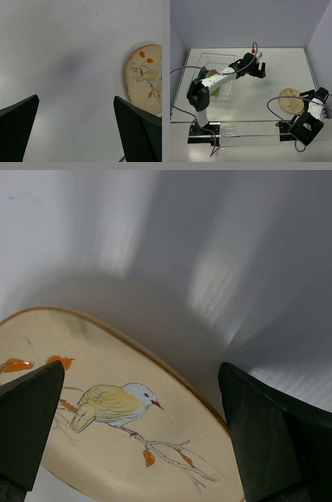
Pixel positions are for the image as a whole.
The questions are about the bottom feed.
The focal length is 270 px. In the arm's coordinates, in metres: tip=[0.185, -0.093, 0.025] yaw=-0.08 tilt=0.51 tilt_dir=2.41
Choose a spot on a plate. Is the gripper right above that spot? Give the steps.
Plate: pixel (110, 409)
Where the gripper would land: (144, 361)
Error right in the picture ≈ -0.028 m
Error up in the picture ≈ -0.051 m
Picture right, in the arm's axes = (cos(yaw), sin(yaw)) = (cos(-0.08), sin(-0.08)) = (0.997, -0.080)
Picture up, in the arm's axes = (-sin(yaw), cos(yaw)) = (0.080, 0.997)
Move = error right * picture right + error up * picture up = -0.028 * (0.997, -0.080) + (-0.051) * (0.080, 0.997) = (-0.032, -0.049) m
Target = tip + move = (0.185, -0.093) + (-0.032, -0.049) = (0.153, -0.142) m
Length of the move = sqrt((-0.032)^2 + (-0.049)^2) = 0.059 m
Lined up (within 0.02 m)? 0.059 >= 0.02, so no
